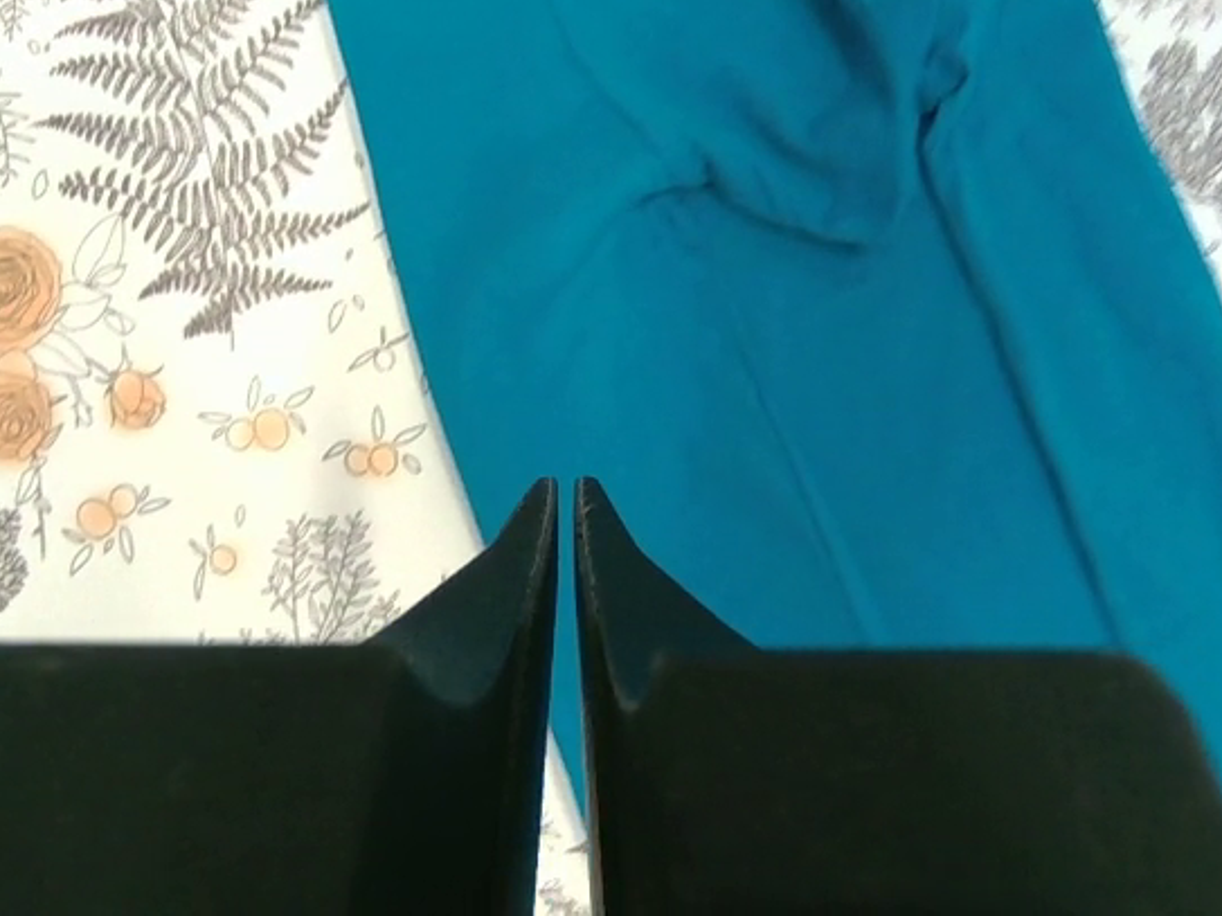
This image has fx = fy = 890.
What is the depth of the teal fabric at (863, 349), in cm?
28.4
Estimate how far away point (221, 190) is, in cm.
28.4
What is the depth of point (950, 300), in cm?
28.3
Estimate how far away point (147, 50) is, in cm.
28.7
